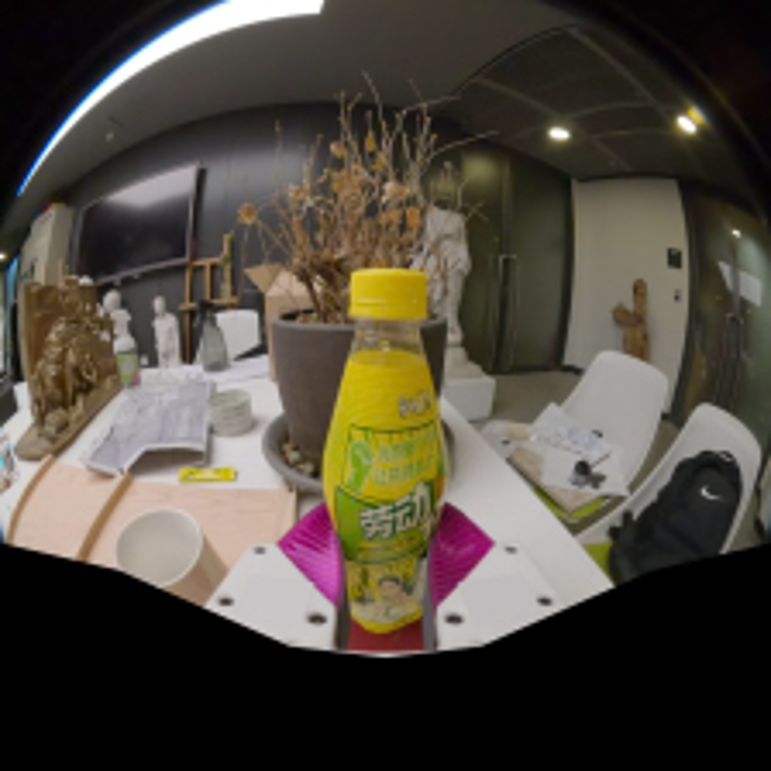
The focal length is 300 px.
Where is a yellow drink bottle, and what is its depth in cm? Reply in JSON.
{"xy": [383, 452], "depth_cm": 9.8}
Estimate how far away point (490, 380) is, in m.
2.10
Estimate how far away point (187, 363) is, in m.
2.15
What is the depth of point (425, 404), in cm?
10.2
